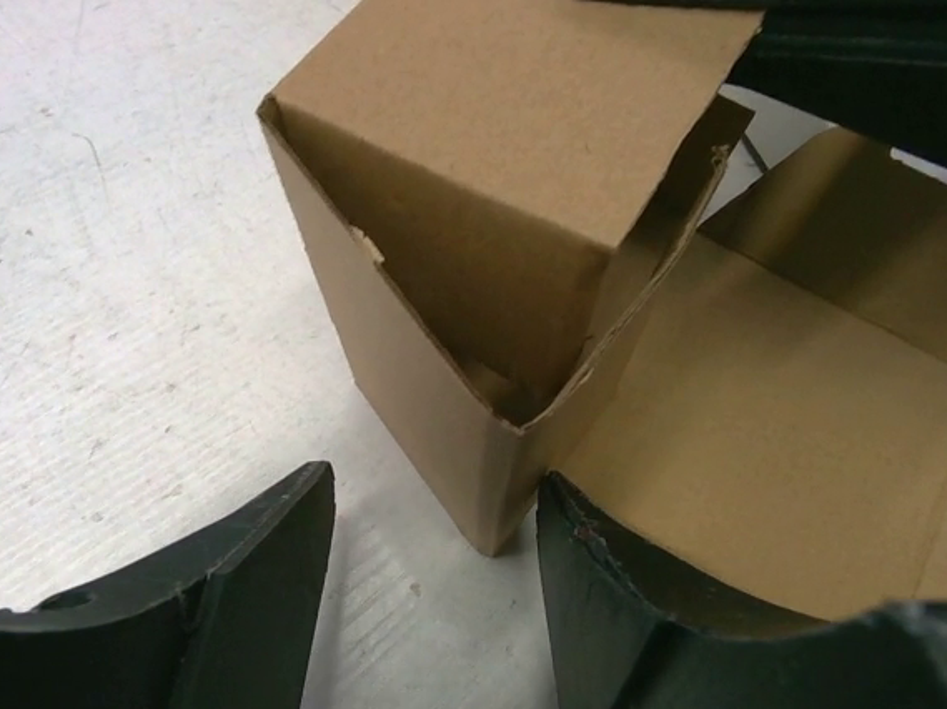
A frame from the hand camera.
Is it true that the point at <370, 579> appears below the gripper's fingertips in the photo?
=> Yes.
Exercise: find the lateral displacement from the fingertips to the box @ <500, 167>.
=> Right by 0.4 inches.
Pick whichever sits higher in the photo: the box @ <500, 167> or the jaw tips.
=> The box @ <500, 167>.
